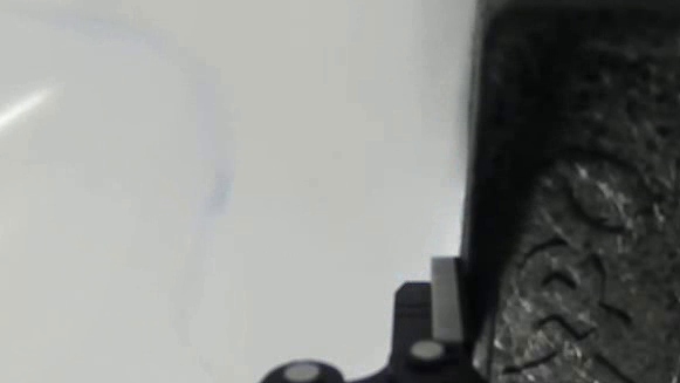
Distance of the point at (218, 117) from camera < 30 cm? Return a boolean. true
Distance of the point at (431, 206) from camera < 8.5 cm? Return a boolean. false
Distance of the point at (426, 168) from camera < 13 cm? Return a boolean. false
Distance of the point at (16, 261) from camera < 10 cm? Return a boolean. false
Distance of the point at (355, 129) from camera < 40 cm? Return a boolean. true
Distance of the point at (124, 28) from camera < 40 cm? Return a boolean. true
